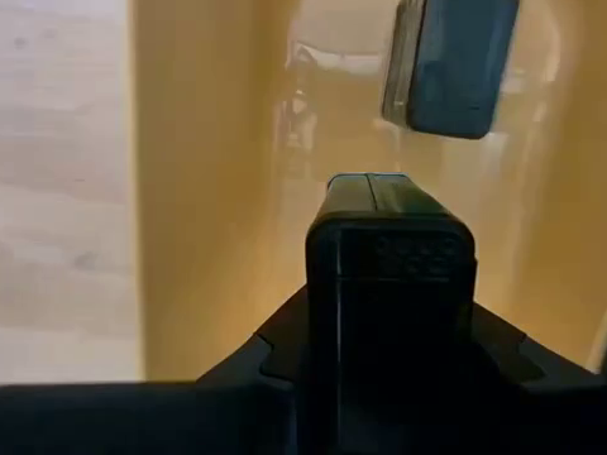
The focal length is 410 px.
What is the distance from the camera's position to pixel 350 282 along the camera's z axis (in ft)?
0.235

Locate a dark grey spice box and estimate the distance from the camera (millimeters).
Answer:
(391, 253), 71 millimeters

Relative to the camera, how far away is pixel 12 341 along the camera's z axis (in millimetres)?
283

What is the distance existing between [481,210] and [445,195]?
22 mm

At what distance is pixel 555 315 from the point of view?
0.653 feet

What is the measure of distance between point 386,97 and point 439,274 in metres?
0.150

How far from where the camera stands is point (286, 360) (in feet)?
0.213

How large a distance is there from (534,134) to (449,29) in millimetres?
114

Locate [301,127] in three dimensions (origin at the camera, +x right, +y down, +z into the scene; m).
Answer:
(-0.001, -0.053, 0.218)

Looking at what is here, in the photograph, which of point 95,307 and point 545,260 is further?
point 95,307

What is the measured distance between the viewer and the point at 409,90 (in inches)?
5.32

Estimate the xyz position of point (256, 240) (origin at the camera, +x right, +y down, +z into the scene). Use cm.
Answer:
(-2.6, 0.7, 23.1)

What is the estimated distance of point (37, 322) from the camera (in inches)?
10.90

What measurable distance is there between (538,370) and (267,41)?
0.189m

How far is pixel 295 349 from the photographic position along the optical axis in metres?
0.069

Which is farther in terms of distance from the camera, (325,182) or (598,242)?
(325,182)

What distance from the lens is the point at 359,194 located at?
0.093m

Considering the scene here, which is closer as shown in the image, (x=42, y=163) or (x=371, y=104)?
(x=371, y=104)
